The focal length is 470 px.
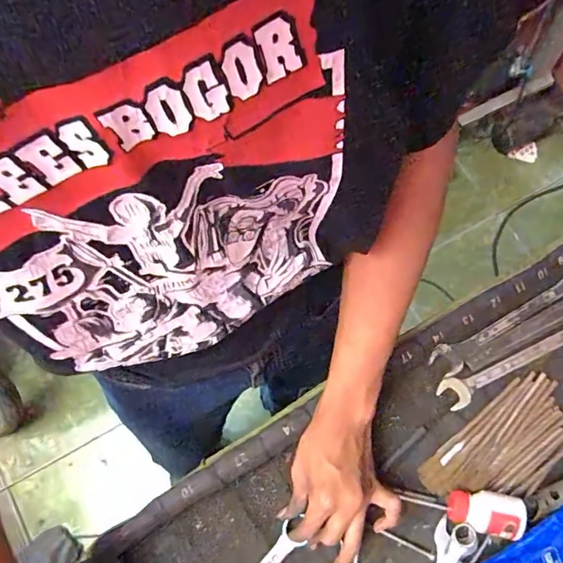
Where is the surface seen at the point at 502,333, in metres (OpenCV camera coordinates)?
(0.253, 0.060, 0.508)

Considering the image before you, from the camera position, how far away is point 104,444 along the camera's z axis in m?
1.224

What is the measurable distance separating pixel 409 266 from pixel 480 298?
0.593ft

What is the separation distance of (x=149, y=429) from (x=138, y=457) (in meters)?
0.687

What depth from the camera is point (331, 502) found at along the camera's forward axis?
38.8 centimetres

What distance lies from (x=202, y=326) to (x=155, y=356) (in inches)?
1.66

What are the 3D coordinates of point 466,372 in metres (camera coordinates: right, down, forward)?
(0.208, 0.102, 0.495)

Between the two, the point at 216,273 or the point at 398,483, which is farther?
the point at 398,483

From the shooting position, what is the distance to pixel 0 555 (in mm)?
344

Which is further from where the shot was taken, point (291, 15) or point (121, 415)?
point (121, 415)

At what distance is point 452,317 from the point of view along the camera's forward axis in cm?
51.2

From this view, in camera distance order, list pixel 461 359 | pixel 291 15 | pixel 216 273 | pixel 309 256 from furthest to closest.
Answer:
pixel 461 359
pixel 309 256
pixel 216 273
pixel 291 15

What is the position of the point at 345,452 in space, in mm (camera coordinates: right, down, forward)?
(61, 160, 412)

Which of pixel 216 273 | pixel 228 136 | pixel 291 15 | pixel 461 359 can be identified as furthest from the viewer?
pixel 461 359

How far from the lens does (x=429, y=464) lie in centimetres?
46.5

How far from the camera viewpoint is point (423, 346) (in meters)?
0.498

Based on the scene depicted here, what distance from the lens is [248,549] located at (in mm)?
445

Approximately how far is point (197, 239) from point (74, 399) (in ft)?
3.817

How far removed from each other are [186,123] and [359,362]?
28.1cm

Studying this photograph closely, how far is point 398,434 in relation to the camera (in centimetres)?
48.1

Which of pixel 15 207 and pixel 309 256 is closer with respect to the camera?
pixel 15 207

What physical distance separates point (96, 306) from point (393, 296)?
23.6 cm

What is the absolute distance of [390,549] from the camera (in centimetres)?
43.6
